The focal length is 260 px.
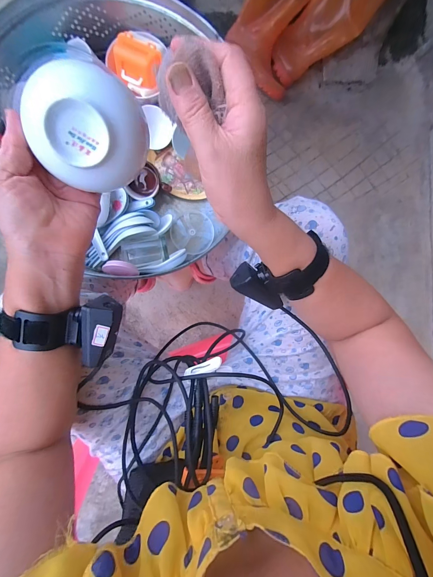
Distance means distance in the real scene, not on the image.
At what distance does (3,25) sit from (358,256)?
1.063 metres

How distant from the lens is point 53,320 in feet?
0.789

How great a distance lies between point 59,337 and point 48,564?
0.163 m

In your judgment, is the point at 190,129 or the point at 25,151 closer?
the point at 190,129

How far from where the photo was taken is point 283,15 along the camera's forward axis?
826 mm

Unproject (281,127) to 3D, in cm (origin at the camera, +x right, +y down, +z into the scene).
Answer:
(22.9, -57.2, 92.6)

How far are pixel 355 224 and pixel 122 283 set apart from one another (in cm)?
86.2

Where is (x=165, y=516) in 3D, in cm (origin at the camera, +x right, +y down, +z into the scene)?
(-4.3, 19.2, 22.0)

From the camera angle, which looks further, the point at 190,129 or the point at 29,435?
the point at 29,435

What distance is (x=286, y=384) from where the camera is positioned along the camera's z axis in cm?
39.4

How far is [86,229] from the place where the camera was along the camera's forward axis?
0.806 ft

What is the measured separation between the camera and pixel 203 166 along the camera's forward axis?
203 millimetres

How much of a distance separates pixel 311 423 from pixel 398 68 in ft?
4.248

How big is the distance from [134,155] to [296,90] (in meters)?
0.967

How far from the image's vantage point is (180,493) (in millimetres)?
261

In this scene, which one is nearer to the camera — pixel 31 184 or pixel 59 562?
pixel 59 562

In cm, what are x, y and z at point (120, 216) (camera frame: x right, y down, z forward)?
(-15.8, -11.9, 43.2)

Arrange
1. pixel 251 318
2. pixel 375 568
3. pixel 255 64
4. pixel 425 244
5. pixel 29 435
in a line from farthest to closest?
pixel 425 244, pixel 255 64, pixel 251 318, pixel 29 435, pixel 375 568

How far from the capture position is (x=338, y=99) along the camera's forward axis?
3.180ft

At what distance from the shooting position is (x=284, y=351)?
0.382 m

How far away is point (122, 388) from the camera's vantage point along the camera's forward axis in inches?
13.71

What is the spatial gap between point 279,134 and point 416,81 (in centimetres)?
59.0

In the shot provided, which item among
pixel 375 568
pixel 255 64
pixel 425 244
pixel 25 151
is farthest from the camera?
pixel 425 244
